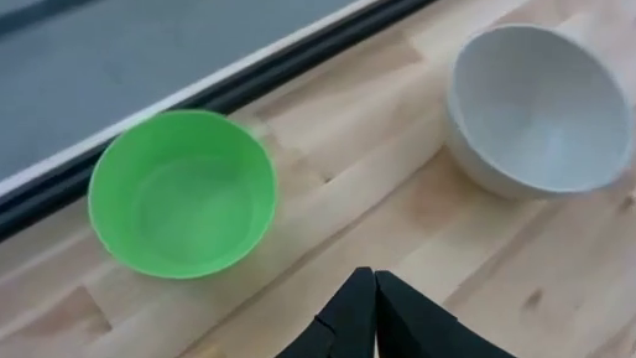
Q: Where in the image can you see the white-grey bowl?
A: (542, 109)
